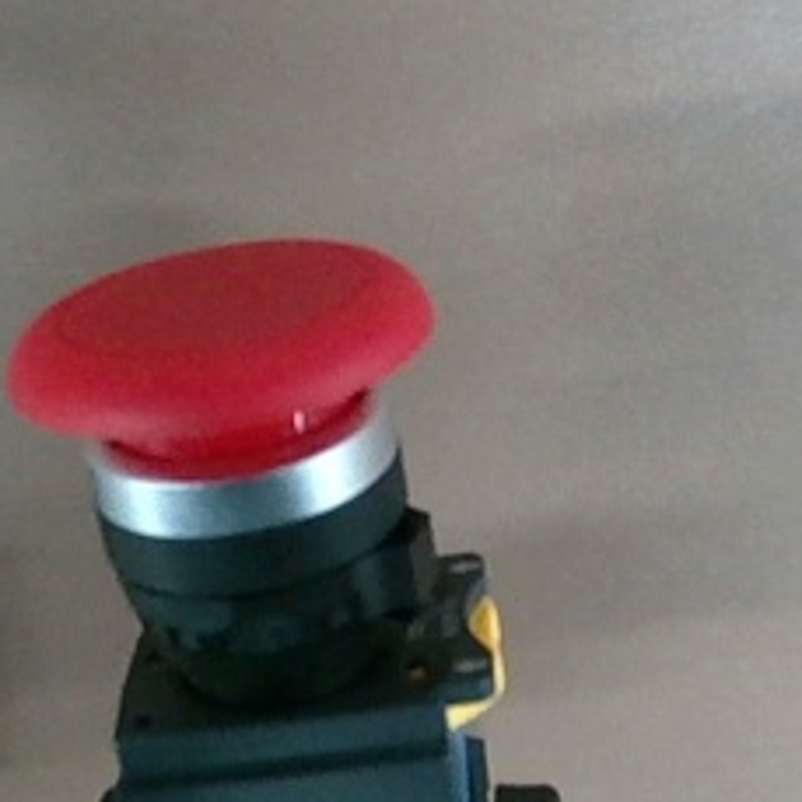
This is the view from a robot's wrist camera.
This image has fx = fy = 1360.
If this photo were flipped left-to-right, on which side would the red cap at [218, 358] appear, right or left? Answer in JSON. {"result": "right"}
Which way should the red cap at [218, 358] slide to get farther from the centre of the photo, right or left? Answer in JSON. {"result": "left"}
